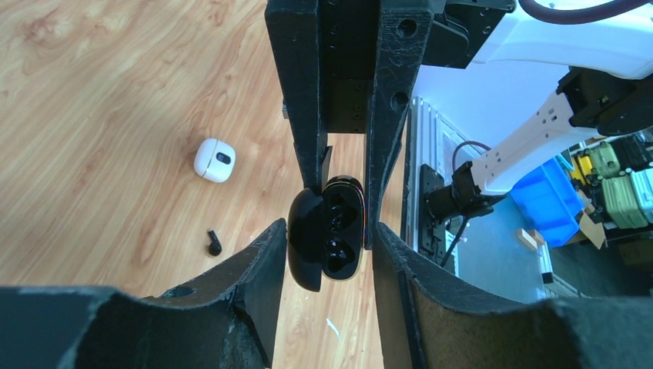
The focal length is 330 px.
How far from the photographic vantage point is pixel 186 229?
1.212 ft

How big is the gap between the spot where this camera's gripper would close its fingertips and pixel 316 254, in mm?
19

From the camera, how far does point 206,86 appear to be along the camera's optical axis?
1.493 feet

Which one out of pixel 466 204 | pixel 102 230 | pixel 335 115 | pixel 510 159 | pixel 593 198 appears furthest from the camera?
pixel 593 198

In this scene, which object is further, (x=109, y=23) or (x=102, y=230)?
(x=109, y=23)

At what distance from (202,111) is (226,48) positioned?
5.09 inches

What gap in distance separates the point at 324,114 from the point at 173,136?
11.11 inches

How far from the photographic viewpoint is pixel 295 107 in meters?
0.160

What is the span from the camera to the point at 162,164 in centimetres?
37.9

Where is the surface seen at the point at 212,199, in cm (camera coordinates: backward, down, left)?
(-40.1, 1.4, 14.5)

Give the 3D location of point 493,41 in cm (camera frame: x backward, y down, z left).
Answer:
(-25.3, -11.2, -12.4)

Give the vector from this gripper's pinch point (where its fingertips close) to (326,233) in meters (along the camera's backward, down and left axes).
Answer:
(-0.012, 0.005, 0.002)

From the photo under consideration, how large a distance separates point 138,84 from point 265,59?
0.699ft

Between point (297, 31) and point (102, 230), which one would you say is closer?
point (297, 31)

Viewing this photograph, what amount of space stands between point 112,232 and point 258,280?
12.17 inches

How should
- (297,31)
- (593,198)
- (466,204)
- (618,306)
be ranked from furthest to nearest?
(593,198) > (466,204) > (297,31) > (618,306)

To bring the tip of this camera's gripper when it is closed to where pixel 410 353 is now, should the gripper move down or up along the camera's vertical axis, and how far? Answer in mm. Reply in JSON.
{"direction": "down", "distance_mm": 23}

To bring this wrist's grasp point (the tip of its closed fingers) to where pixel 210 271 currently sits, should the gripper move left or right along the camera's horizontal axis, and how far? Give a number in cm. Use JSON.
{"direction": "left", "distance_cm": 3.1}

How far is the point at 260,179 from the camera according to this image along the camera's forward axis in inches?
17.88

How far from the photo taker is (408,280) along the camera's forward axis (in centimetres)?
8.5

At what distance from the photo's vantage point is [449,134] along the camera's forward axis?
867 millimetres

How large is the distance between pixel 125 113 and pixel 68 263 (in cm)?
17.2

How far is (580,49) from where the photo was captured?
277mm

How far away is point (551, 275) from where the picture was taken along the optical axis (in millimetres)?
885

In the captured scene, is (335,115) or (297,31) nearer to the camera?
(297,31)

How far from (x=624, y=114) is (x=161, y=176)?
1.615 ft

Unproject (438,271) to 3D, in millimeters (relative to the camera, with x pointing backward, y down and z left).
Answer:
(-93, 23, -30)
